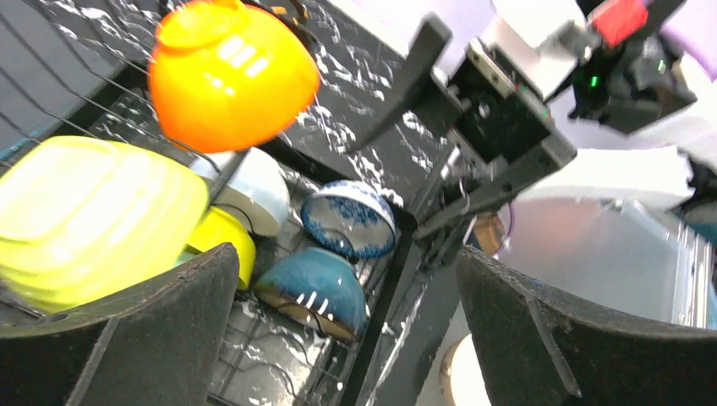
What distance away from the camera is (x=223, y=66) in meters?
0.213

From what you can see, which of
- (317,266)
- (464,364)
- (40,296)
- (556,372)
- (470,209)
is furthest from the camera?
(464,364)

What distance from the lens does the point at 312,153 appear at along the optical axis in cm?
53.8

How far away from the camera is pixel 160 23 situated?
536 millimetres

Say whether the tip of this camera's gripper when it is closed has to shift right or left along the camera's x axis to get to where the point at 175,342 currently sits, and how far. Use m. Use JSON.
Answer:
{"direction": "left", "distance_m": 0.044}

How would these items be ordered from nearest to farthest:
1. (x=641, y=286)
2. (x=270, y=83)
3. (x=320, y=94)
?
(x=270, y=83) < (x=320, y=94) < (x=641, y=286)

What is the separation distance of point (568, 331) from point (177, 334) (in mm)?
93

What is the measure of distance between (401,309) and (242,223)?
24.5 centimetres

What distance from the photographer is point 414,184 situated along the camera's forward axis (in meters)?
0.576

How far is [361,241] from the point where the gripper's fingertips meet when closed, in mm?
331

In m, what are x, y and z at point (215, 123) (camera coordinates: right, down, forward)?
(-0.082, -0.050, 0.219)

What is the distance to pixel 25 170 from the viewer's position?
179 mm

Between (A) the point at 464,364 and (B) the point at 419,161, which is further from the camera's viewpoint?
(B) the point at 419,161

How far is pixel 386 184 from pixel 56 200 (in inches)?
17.29

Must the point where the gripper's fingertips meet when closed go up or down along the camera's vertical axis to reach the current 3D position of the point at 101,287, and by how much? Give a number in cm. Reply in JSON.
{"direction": "down", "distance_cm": 1.9}

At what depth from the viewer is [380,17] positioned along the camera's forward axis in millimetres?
710

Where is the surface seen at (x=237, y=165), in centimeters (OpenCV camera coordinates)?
(-7.3, -2.6, 23.1)

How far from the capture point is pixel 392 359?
46.3cm

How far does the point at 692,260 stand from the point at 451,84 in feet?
2.603

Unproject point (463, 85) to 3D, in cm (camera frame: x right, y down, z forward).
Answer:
(8.5, -9.3, 27.8)

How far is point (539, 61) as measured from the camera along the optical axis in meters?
0.231

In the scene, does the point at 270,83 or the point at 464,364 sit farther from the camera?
the point at 464,364

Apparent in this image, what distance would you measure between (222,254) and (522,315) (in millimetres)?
97

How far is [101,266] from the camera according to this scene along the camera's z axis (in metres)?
0.165

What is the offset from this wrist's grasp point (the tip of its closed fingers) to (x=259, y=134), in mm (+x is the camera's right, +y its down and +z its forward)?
(-55, -62, 77)

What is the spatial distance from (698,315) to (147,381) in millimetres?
940
